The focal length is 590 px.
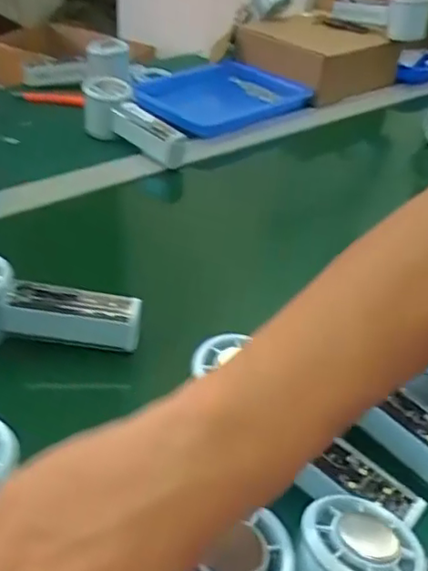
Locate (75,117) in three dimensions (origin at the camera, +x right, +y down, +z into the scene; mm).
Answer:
(-181, -218, 771)

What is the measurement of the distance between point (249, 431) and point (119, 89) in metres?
0.575

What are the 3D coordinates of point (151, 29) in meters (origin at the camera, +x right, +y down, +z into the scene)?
(-0.195, -0.797, 1.860)

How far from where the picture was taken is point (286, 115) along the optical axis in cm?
79.4

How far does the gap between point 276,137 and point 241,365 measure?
2.027 feet

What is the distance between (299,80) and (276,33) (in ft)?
0.243

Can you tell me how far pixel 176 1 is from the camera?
1.643 metres

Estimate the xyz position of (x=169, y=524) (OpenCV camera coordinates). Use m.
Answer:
(-0.014, 0.078, 0.192)

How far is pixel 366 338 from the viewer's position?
0.732 ft

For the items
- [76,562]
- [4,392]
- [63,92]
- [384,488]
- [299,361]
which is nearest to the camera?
[76,562]

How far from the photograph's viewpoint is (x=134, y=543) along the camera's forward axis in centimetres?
18.9

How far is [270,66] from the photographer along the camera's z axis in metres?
0.864

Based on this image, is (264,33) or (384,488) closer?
(384,488)

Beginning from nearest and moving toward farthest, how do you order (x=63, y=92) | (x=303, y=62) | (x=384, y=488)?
(x=384, y=488) < (x=63, y=92) < (x=303, y=62)

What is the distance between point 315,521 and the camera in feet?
0.929

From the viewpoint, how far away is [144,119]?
678 mm

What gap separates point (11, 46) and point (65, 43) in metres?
0.139

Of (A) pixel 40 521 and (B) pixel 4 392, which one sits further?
(B) pixel 4 392

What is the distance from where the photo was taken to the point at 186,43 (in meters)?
1.891

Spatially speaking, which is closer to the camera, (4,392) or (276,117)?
(4,392)

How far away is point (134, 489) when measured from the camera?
193 millimetres

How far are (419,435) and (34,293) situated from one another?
0.917ft

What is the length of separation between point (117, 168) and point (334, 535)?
18.92 inches
